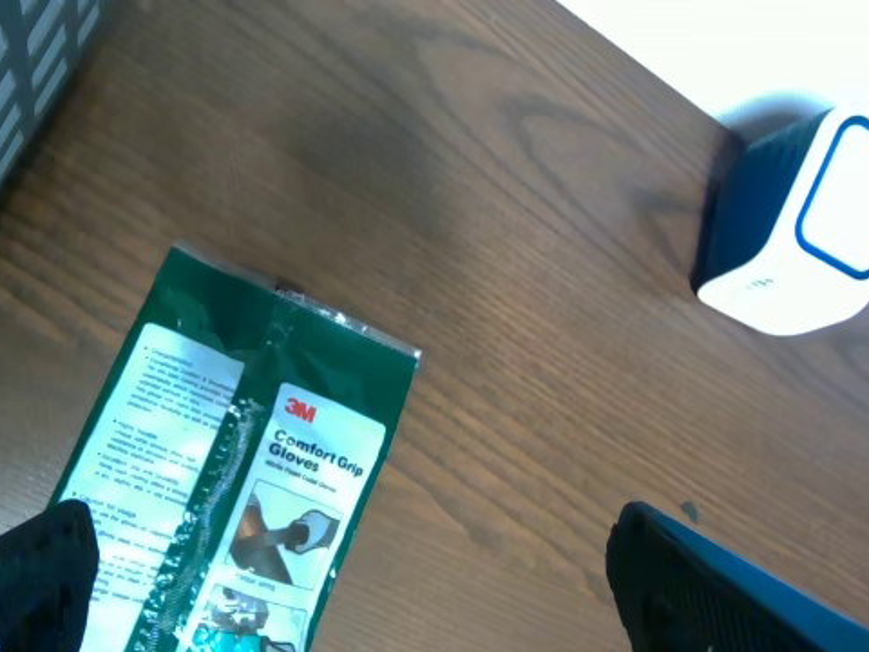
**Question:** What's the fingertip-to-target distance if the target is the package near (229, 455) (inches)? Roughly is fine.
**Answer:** about 7 in

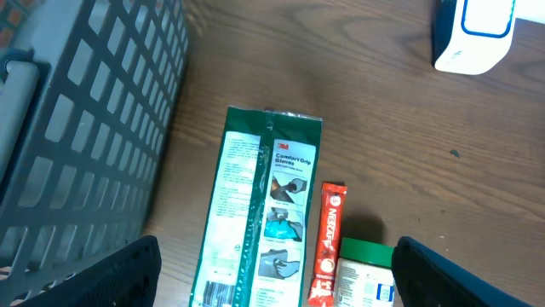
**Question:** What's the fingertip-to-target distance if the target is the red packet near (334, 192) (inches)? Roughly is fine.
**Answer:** about 12 in

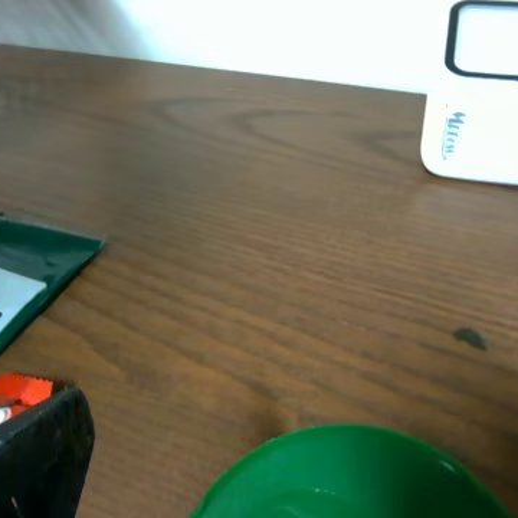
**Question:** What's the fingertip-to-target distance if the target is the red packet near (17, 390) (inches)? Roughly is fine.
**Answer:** about 6 in

